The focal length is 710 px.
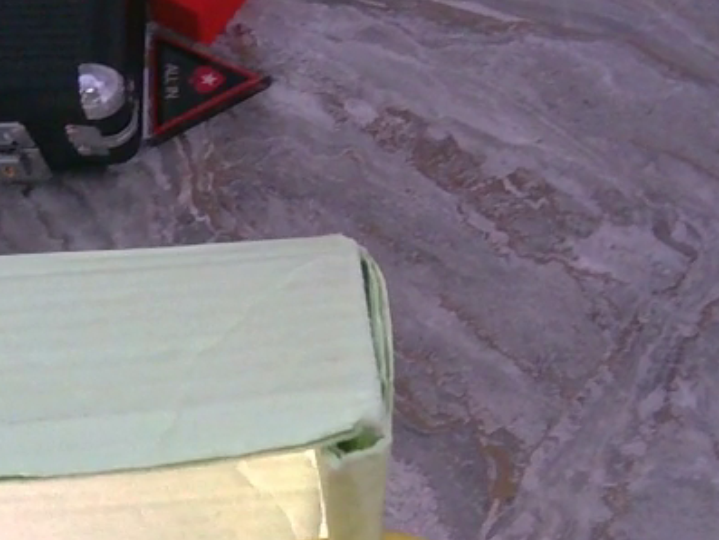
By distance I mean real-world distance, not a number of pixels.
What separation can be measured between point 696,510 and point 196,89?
0.296m

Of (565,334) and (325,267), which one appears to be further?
(565,334)

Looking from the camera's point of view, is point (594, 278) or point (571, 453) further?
point (594, 278)

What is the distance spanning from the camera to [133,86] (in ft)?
0.968

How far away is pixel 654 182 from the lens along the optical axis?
0.360 meters

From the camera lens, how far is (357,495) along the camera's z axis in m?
0.063

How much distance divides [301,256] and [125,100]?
0.770ft

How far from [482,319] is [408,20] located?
170mm

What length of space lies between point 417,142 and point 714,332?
6.57 inches

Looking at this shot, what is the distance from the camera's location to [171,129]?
1.105 feet

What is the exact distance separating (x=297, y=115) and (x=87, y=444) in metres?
0.308

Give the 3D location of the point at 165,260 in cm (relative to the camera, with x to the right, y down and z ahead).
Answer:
(-2.2, -0.1, 8.1)

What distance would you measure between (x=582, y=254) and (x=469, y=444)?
0.109 meters

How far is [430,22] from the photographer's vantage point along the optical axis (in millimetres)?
385

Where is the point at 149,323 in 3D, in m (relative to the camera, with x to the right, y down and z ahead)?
(-0.022, 0.006, 0.072)

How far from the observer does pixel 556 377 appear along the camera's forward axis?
314 millimetres

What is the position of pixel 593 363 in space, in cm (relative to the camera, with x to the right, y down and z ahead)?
(10.5, 4.2, 31.9)

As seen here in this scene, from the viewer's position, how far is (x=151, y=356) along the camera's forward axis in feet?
0.224

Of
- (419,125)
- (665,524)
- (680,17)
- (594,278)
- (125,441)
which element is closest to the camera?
(125,441)

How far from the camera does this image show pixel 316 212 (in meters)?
0.334

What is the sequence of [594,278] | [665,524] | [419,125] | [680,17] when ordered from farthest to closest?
[680,17] > [419,125] > [594,278] > [665,524]

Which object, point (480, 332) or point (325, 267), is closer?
point (325, 267)

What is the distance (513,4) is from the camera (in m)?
0.396
